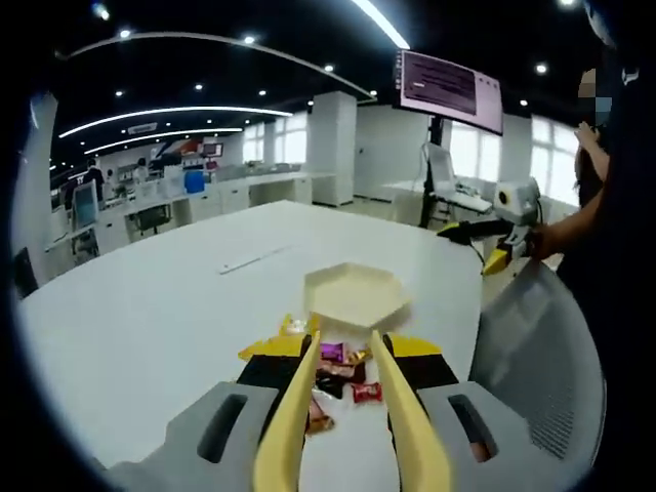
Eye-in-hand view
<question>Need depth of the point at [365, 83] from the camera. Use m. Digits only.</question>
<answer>3.65</answer>
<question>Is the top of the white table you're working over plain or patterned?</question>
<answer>Plain</answer>
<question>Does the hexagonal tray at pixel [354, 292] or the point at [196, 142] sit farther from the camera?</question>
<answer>point at [196, 142]</answer>
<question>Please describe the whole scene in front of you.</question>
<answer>A gripper with yellow tips is over a white table, with small colourful wrapped items between its jaws and a pale, shallow tray just beyond them. A person in dark clothing stands on the right holding another device with yellow tips. Behind them is a bright office with desks, a screen on a stand, windows and a black ceiling with strip lights.</answer>
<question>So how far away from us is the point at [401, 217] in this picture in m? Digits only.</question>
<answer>2.64</answer>
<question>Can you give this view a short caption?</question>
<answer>A robot gripper reaches over wrapped treats on a white table in an open office.</answer>
